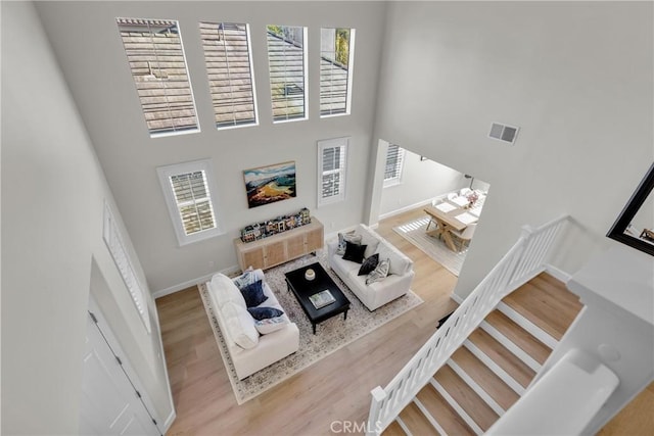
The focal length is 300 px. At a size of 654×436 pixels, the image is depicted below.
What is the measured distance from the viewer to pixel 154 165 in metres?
4.51

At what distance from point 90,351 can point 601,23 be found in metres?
5.57

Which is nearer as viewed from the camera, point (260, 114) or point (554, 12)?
point (554, 12)

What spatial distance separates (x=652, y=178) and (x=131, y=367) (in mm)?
5379

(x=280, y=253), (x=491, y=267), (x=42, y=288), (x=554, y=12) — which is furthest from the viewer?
(x=280, y=253)

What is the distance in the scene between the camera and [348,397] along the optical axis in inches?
159

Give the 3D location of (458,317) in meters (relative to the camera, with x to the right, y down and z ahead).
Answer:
(1.22, 0.92, 2.76)

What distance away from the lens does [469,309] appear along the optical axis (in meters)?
2.86

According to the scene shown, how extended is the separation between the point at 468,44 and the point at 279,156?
3.40 meters

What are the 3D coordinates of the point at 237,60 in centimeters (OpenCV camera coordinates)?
(-137, -241, 453)

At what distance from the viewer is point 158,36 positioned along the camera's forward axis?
12.9ft

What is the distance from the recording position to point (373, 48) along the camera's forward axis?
5426 millimetres

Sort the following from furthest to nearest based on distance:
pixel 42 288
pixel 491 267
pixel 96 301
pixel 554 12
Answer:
pixel 491 267
pixel 554 12
pixel 96 301
pixel 42 288

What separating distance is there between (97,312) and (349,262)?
155 inches

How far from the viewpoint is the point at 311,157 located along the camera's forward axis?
19.1 ft

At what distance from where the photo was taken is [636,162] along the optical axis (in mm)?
3004

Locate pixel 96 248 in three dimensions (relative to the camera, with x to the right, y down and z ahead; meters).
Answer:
(-1.97, 0.26, 2.54)

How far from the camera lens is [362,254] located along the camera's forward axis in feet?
18.7

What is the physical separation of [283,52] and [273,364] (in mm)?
4872

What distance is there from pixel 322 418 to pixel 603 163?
4461mm

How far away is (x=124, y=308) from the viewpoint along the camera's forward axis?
2.89 metres

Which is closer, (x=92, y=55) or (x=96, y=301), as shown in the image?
(x=96, y=301)

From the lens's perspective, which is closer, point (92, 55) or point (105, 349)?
point (105, 349)
